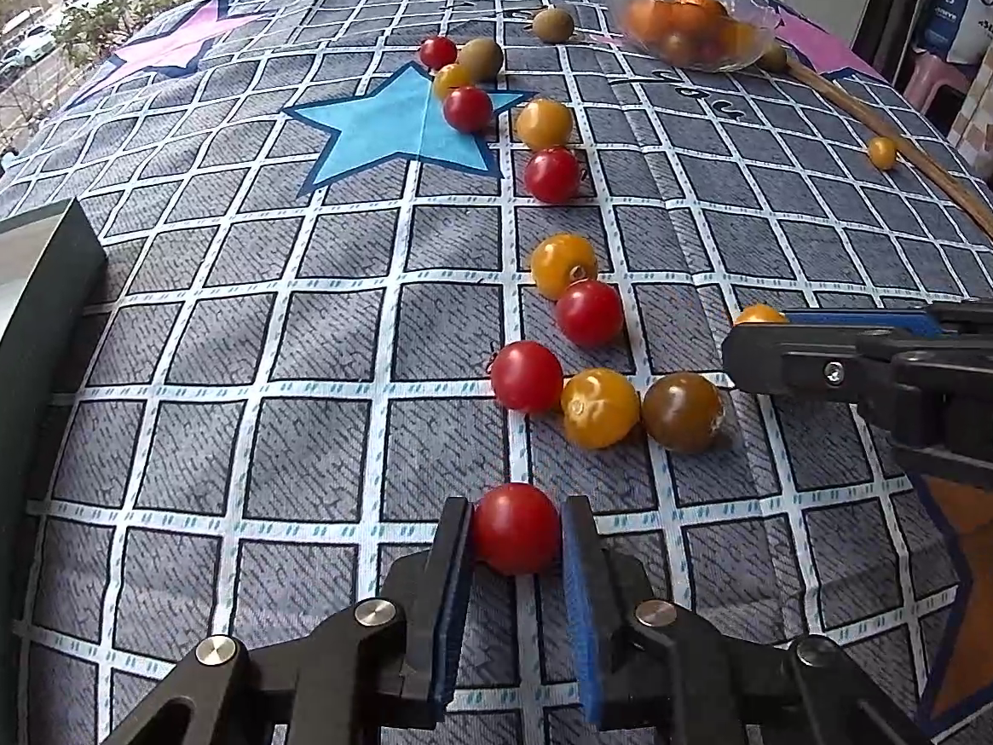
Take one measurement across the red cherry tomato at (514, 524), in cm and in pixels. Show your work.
Physical size ≈ 2.1 cm
Edges: (511, 483), (519, 574)
Size in pixels = √((519 − 511)² + (574 − 483)²) = 91 px
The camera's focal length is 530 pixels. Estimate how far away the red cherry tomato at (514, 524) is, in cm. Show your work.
Distance = focal length × physical size ÷ size in pixels = 530 × 2.1 ÷ 91 = 12.2 cm
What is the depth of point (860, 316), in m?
0.124
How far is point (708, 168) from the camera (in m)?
0.223
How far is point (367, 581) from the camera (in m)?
0.119
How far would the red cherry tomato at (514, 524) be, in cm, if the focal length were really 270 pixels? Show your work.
Distance = focal length × physical size ÷ size in pixels = 270 × 2.1 ÷ 91 = 6.2 cm
